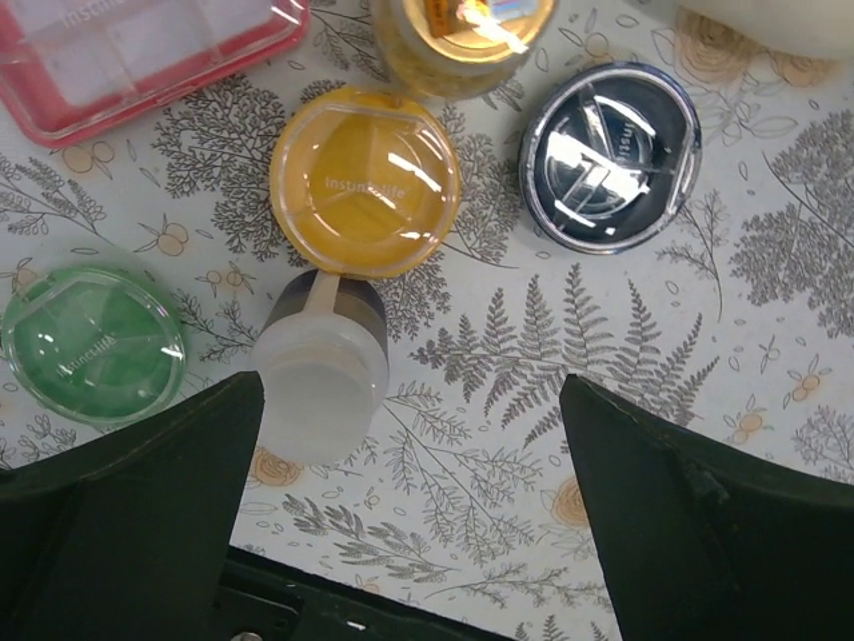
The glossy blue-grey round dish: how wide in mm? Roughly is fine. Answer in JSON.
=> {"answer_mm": 74}
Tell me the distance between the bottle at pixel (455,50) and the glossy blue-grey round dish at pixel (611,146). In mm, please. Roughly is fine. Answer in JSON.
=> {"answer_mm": 114}
